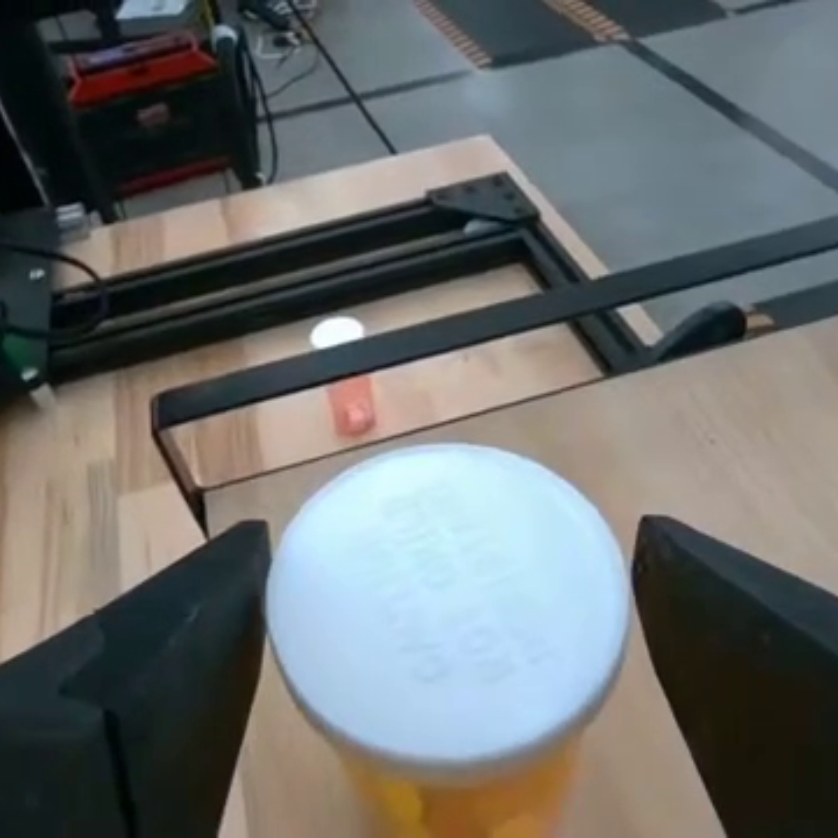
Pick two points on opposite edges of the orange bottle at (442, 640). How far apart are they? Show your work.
Real span: about 4.2 cm
Edge pixels: (271, 640), (627, 640)
Apparent span = 627 - 271 = 356 px
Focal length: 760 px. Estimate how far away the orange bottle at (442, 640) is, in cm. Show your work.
Depth = focal length * real span / apparent span = 760 * 4.2 / 356 = 9.0 cm
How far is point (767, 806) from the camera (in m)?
0.075
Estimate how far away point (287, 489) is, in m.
0.192
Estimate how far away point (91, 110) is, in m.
2.132
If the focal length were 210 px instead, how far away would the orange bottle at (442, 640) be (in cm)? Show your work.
Depth = focal length * real span / apparent span = 210 * 4.2 / 356 = 2.5 cm
